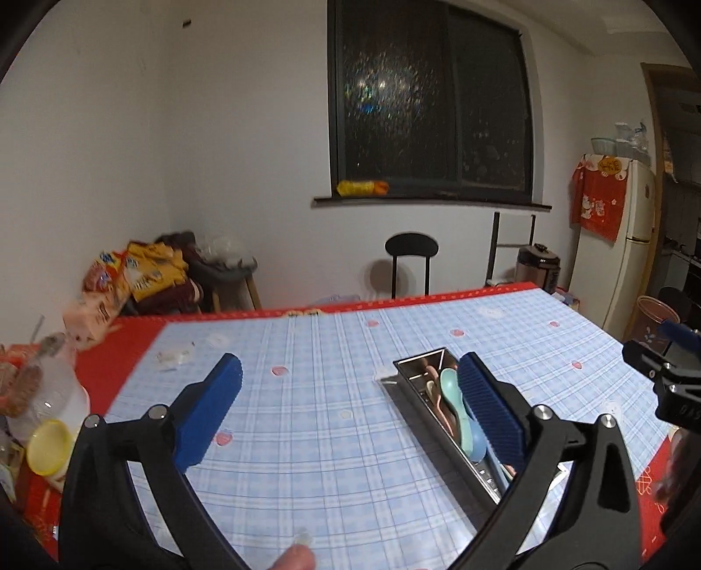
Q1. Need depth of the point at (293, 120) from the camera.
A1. 1.10 m

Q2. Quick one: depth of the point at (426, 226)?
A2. 1.39 m

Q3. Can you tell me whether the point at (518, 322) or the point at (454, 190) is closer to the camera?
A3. The point at (518, 322)

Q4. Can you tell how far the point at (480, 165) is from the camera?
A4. 1.45 m

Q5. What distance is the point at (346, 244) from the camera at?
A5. 1.36 m

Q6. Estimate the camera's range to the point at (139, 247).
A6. 0.80 m

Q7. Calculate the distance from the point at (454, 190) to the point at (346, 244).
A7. 0.73 m

